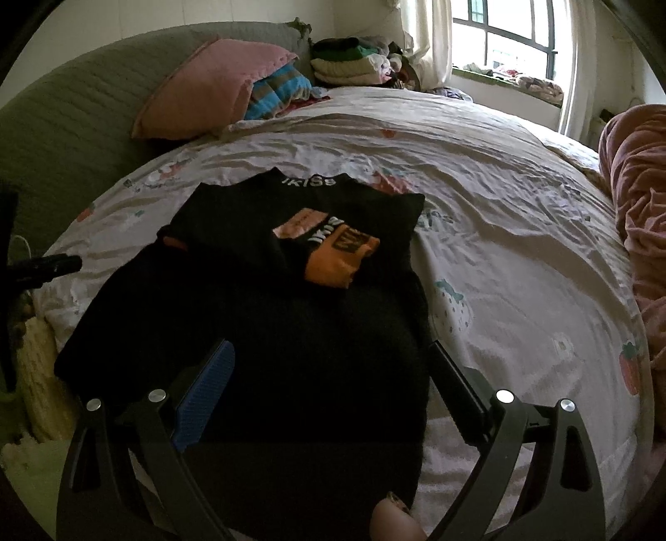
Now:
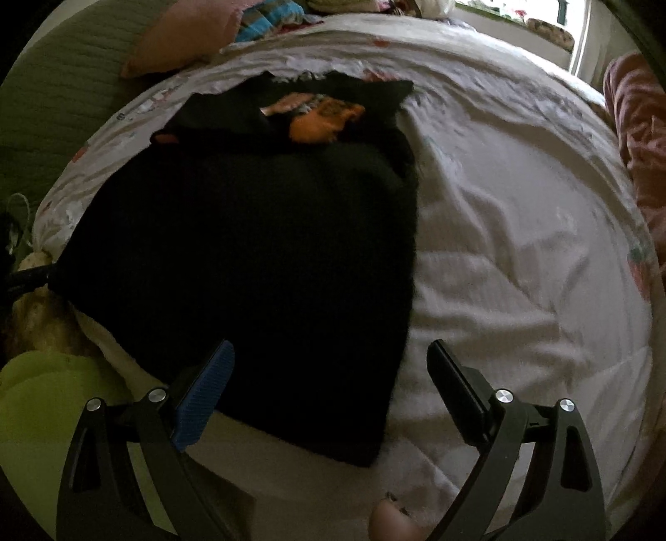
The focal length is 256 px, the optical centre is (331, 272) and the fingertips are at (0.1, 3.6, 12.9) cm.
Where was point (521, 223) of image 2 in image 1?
[522, 369]
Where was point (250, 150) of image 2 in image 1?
[264, 287]
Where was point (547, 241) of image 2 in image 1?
[543, 381]
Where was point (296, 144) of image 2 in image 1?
[312, 284]
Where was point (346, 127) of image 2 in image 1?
[361, 266]
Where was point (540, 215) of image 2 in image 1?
[540, 352]
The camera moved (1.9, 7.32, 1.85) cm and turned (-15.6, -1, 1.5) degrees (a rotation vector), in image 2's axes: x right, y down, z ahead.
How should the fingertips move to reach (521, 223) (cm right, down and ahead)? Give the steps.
In image 1: (522, 369)
Lens distortion: too large to triangulate
Depth ≈ 16.2 cm
Right of the camera ≈ 15.4 cm
Down from the camera ≈ -4.0 cm
From the fingertips = (right, down, depth) - fingertips = (15.4, -4.0, 16.2) - (0.1, 3.6, 12.9) = (15.3, -7.6, 3.3) cm
Between the fingers? no
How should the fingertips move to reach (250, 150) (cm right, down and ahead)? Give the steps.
In image 1: (264, 287)
Lens distortion: too large to triangulate
Depth ≈ 23.1 cm
Right of the camera ≈ -8.3 cm
Down from the camera ≈ -12.6 cm
From the fingertips = (right, down, depth) - fingertips = (-8.3, -12.6, 23.1) - (0.1, 3.6, 12.9) = (-8.4, -16.2, 10.2) cm
Between the fingers? no
